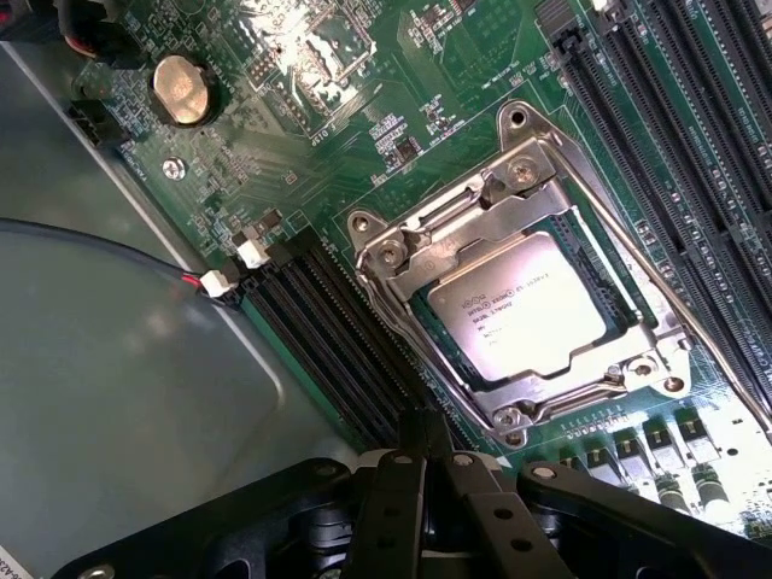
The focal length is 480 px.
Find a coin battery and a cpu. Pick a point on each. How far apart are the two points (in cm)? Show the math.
Coin battery: at (185, 91), depth ≈ 14.8 cm
Cpu: at (519, 308), depth ≈ 14.4 cm
Offset in the image plane ≈ 12.4 cm
Depth offset = 14.8 − 14.4 = 0.4 cm
Distance = √(offset in the image plane² + depth offset²) = √(12.4² + 0.4²) = 12.4 cm
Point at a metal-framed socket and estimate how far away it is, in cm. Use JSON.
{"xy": [658, 327], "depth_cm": 14.0}
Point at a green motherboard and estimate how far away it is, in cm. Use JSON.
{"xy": [363, 85], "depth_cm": 13.7}
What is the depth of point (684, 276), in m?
0.131
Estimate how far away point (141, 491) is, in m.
0.128
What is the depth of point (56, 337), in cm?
12.8
